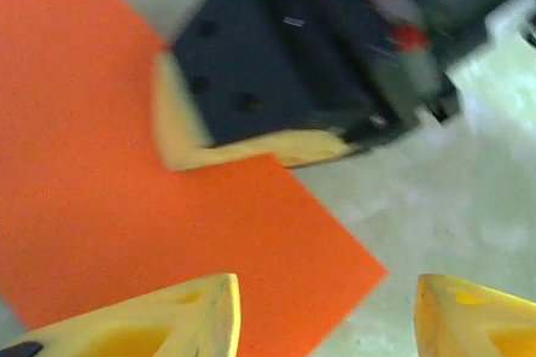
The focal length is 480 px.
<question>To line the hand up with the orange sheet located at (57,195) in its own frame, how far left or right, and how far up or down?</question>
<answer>Left: 100 mm, then down: 36 mm.</answer>
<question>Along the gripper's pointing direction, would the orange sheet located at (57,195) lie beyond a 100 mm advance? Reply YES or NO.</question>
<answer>NO.</answer>
